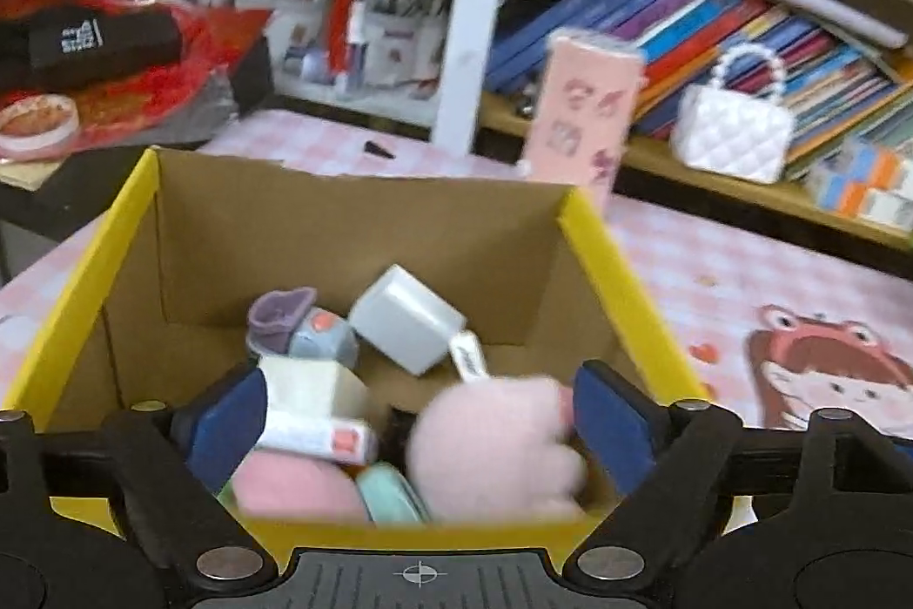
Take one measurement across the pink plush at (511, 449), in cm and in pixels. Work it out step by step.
Real span ≈ 6.8 cm
Edge pixels: (407, 451), (571, 448)
Span in the image = √((571 - 407)² + (451 - 448)²) = 164 px
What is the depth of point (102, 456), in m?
0.082
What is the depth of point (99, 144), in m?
0.514
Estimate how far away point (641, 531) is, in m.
0.065
